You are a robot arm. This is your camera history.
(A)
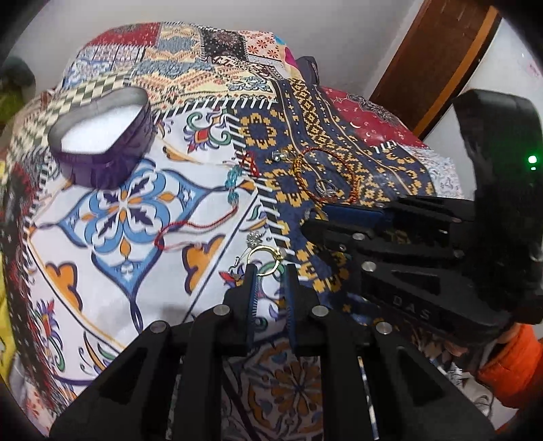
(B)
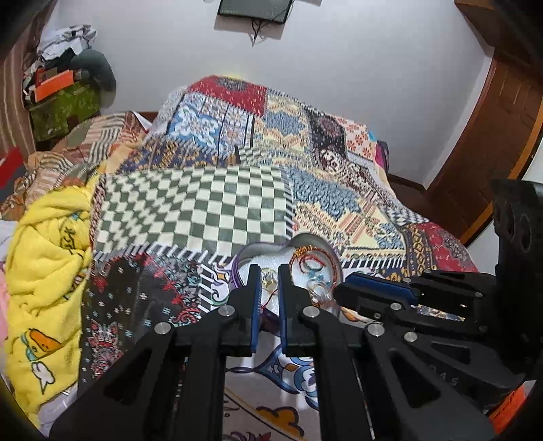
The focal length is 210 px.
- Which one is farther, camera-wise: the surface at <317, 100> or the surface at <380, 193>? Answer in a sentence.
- The surface at <317, 100> is further away.
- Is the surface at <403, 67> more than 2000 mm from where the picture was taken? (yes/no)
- no
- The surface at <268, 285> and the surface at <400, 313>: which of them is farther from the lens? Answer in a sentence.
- The farther one is the surface at <268, 285>.
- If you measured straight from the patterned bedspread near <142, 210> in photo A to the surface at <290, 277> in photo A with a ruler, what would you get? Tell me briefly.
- 99 mm or so.
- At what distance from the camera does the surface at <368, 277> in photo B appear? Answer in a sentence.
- Its depth is about 137 mm.
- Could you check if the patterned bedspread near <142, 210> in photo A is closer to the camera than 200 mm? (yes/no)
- yes
